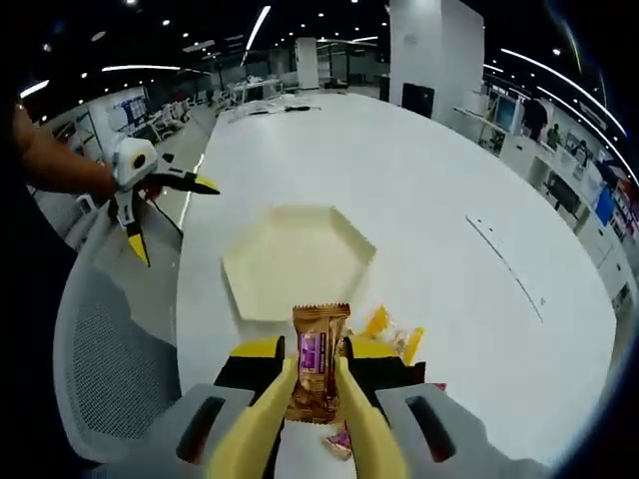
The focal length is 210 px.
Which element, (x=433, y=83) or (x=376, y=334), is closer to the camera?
(x=376, y=334)

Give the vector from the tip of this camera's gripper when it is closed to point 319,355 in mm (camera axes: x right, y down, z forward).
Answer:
(-9, 12, -13)

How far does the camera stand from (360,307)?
0.263 m

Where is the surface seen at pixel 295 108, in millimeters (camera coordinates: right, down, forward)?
(-115, -767, 1005)

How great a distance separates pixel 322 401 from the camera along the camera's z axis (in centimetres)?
9.6

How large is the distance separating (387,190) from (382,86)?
11.523ft

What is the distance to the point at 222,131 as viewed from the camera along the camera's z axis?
867 millimetres

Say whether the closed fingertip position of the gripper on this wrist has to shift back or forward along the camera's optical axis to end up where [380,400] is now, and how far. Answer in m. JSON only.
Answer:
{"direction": "back", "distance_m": 0.075}

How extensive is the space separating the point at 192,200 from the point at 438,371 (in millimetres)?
595

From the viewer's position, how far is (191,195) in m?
0.475

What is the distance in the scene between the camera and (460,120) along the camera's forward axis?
1.881 m

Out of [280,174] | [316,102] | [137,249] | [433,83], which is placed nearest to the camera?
[137,249]

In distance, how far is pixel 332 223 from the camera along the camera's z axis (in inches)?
13.65

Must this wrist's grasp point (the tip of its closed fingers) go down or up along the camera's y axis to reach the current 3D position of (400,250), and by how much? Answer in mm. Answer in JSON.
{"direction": "up", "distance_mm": 45}

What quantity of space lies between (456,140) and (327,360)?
103.9 centimetres

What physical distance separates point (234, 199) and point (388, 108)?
117.6cm

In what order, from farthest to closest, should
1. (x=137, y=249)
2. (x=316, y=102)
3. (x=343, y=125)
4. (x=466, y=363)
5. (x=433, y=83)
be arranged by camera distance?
(x=433, y=83) > (x=316, y=102) > (x=343, y=125) > (x=137, y=249) > (x=466, y=363)

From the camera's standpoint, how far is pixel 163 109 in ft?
12.310

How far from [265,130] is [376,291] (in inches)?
31.58

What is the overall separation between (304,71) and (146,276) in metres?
6.294

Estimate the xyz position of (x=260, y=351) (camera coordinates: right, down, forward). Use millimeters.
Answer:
(-26, 50, 87)

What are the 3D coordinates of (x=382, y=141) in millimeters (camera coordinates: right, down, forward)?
(233, -358, 642)

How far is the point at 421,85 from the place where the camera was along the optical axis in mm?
1908

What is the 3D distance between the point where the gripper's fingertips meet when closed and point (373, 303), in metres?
0.154

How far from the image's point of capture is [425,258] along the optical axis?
30.8cm

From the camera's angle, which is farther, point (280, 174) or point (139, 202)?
point (280, 174)

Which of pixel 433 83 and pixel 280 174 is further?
pixel 433 83
